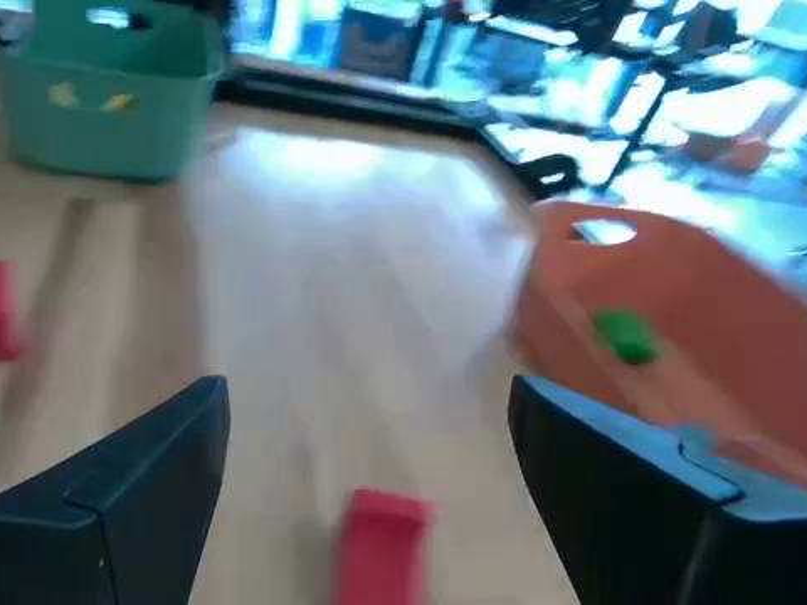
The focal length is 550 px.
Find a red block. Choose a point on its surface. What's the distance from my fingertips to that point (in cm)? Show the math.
Where the fingertips would meet: at (378, 397), depth ≈ 10.9 cm
Red block: at (387, 520), depth ≈ 19.9 cm
Ahead = object depth - fingertip depth = 19.9 - 10.9 = 9.0 cm
Right of the fingertips ≈ 1.2 cm
Down from the fingertips ≈ 6.0 cm
Straight-line distance = √(ahead² + right² + down²) = √(9.0² + 1.2² + 6.0²) = 10.9 cm
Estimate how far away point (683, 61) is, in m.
2.574
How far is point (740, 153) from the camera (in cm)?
387.4
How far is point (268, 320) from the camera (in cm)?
31.2
